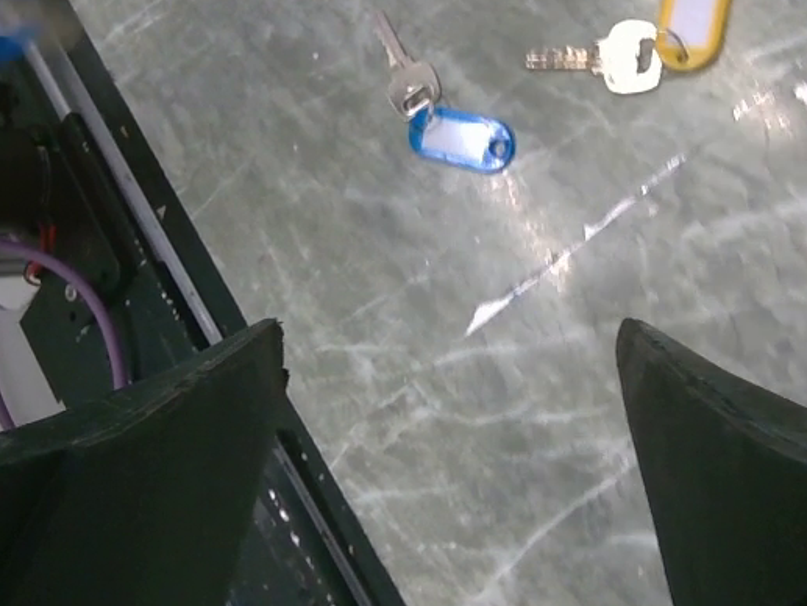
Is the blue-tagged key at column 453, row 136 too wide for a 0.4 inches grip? yes
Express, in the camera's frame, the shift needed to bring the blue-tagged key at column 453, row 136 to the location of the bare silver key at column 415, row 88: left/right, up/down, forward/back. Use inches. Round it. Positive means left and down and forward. 1, -1, 0
